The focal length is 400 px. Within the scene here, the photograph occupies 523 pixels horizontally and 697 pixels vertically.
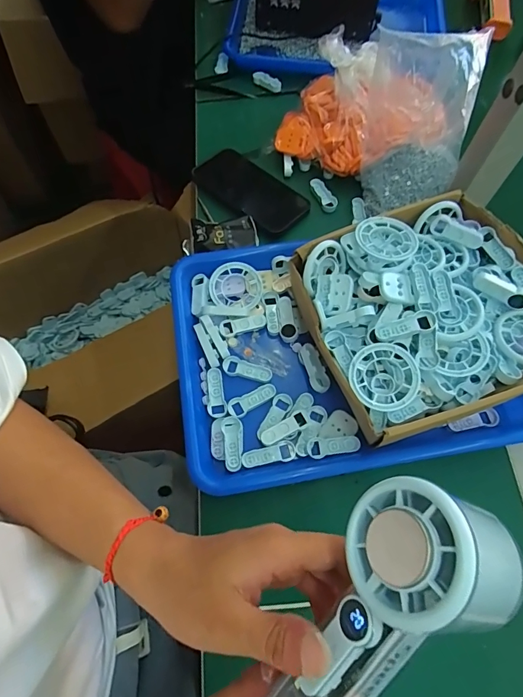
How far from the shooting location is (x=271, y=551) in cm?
20.8

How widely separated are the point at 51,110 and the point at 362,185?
1.02 m

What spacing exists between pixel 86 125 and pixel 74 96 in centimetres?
9.5

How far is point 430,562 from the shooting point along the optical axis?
157 mm

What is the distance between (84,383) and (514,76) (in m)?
0.62

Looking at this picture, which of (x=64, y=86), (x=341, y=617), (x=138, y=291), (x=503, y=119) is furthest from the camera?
(x=64, y=86)

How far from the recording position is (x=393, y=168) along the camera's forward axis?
1.614 feet

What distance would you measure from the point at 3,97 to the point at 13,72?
0.08 meters

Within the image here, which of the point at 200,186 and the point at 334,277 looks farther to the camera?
the point at 200,186

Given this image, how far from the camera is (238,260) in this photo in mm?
448

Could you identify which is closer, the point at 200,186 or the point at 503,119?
the point at 503,119

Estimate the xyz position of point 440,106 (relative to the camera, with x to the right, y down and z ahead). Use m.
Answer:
(0.202, -0.273, 0.456)

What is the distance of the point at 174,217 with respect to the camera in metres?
0.78

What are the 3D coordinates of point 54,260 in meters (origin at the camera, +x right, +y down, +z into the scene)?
(-0.372, -0.158, 0.725)

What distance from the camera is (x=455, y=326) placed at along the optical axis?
353 mm

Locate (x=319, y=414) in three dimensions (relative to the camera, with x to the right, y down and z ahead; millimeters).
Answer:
(57, 65, 396)

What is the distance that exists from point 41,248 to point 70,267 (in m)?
0.06

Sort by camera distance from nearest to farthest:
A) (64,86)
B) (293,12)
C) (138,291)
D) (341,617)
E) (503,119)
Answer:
(341,617) → (503,119) → (293,12) → (138,291) → (64,86)

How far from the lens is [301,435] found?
38.3 centimetres

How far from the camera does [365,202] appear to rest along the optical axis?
1.626 feet

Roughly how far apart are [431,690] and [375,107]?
56.5 centimetres

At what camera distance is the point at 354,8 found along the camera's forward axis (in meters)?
0.59
